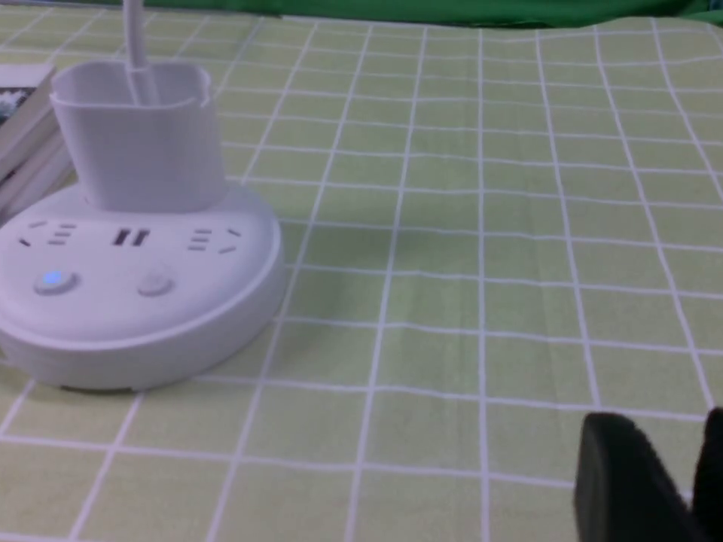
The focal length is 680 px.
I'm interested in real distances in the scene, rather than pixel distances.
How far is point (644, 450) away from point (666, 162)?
15.68 inches

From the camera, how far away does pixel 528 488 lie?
26.0 centimetres

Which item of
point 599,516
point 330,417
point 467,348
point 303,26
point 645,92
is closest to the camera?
point 599,516

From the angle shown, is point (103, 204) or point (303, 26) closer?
point (103, 204)

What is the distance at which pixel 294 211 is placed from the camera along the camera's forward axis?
0.404 meters

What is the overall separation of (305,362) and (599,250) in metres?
0.177

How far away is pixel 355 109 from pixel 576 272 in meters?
0.220

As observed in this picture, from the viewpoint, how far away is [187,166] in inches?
13.13

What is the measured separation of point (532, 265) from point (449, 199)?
0.074 metres

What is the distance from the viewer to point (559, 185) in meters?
0.423

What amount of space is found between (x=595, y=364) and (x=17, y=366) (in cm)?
25.6

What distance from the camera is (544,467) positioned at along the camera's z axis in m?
0.268

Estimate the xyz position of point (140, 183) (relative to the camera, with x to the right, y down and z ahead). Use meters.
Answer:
(-0.104, -0.042, 0.336)

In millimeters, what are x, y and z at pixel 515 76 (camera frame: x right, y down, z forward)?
(124, -156, 544)

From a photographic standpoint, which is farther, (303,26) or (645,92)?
(303,26)

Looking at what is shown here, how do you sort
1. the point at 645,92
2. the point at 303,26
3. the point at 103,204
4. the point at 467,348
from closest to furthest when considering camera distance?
the point at 467,348
the point at 103,204
the point at 645,92
the point at 303,26

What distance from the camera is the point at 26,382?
12.13 inches

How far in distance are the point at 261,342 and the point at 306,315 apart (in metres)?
0.027

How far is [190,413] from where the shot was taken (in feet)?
0.962

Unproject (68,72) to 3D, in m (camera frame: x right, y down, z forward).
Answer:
(-0.136, -0.093, 0.335)

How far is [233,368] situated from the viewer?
31.1 centimetres

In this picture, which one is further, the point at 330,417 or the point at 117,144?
the point at 117,144

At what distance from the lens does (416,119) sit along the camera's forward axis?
0.489 metres
